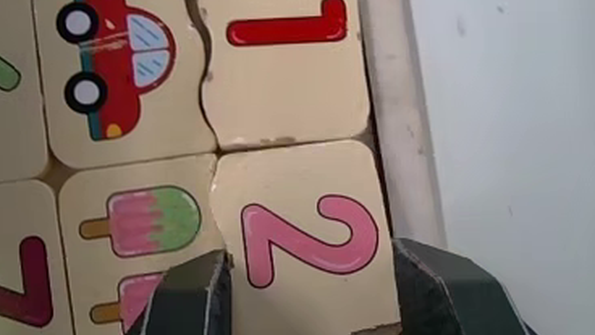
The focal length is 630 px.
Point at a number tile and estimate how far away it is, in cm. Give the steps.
Position in the image: (299, 211)
Edges: (234, 260), (389, 238)
Span in the image = √((389 - 234)² + (260 - 238)²) = 157 px
Actual span ≈ 2.6 cm
Depth = focal length × actual span / span in the image = 630 × 2.6 / 157 = 10.4 cm
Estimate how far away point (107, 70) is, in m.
0.108
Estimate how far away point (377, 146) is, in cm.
11.2
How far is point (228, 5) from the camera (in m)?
0.109
